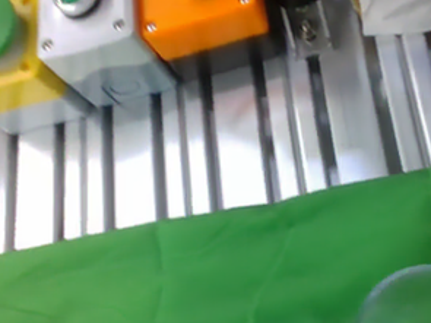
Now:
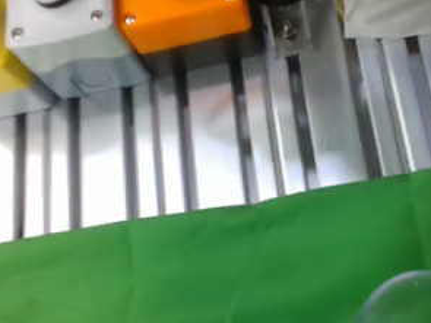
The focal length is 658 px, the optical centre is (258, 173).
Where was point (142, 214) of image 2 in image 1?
[170, 214]
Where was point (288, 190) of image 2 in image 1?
[309, 188]
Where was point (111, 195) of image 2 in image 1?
[142, 197]
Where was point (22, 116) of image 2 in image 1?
[61, 125]
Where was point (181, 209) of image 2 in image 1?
[207, 210]
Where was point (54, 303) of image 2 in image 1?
[90, 301]
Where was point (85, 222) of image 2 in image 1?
[118, 224]
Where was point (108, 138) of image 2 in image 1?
[139, 143]
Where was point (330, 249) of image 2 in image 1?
[350, 245]
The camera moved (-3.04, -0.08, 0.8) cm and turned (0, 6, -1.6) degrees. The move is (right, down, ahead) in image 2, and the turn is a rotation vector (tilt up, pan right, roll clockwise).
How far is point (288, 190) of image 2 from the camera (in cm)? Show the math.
Match in image 1: (309, 188)
Lens distortion: small
With the camera's turn undone = (309, 188) rotated by (0, -6, 1.6) degrees = (240, 188)
Parallax in x = 240 − 288 = -48 px
Pixels from centre = 240 − 258 = -18 px
Depth = (focal length × move right − pixels from centre × move ahead) ÷ parallax = (658 × (-3.04) − (-18) × 0.8) ÷ (-48) = (-2000.32 − (-14.4)) ÷ (-48) = -1985.92 ÷ (-48) = 41.4 cm
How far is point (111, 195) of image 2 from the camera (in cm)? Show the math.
Match in image 1: (142, 197)
Lens distortion: small
With the camera's turn undone = (142, 197) rotated by (0, -6, 1.6) degrees = (69, 193)
Parallax in x = 69 − 111 = -42 px
Pixels from centre = 69 − 258 = -189 px
Depth = (focal length × move right − pixels from centre × move ahead) ÷ parallax = (658 × (-3.04) − (-189) × 0.8) ÷ (-42) = (-2000.32 − (-151.2)) ÷ (-42) = -1849.12 ÷ (-42) = 44.0 cm
